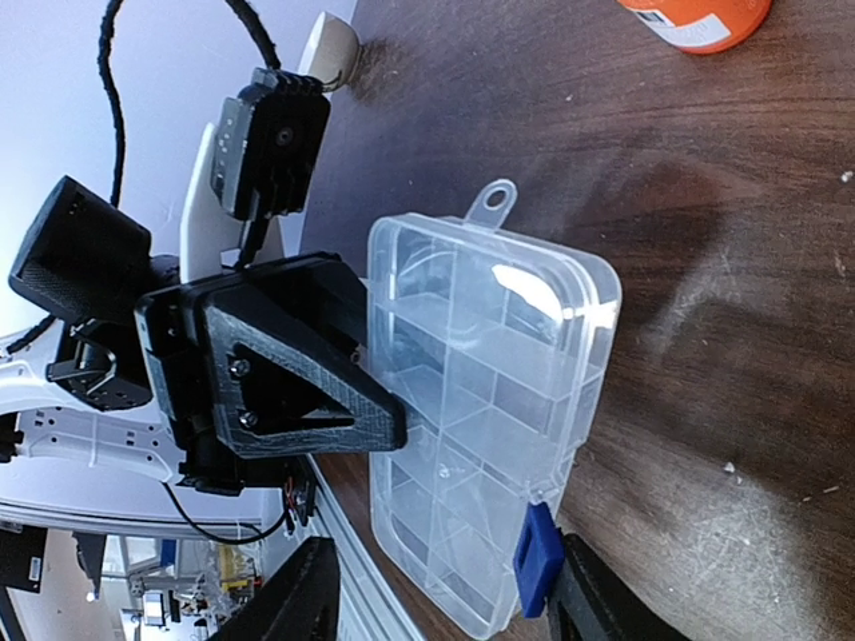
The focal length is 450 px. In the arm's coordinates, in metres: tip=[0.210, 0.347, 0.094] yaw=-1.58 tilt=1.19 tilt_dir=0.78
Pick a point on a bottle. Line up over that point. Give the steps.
Bottle: pixel (696, 26)
Where the gripper would land: (653, 512)
Error right in the picture ≈ 0.067 m
Error up in the picture ≈ 0.145 m
Picture right, in the arm's axes = (cos(yaw), sin(yaw)) = (cos(-1.58), sin(-1.58)) = (-0.009, -1.000)
Picture up, in the arm's axes = (-sin(yaw), cos(yaw)) = (1.000, -0.009)
Move = error right * picture right + error up * picture up = 0.067 * (-0.009, -1.000) + 0.145 * (1.000, -0.009) = (0.144, -0.068) m
Target = tip + move = (0.210, 0.347) + (0.144, -0.068) = (0.354, 0.279) m
Distance to move = sqrt(0.144^2 + (-0.068)^2) = 0.159 m
Lined up already (within 0.02 m)? 0.159 >= 0.02, so no
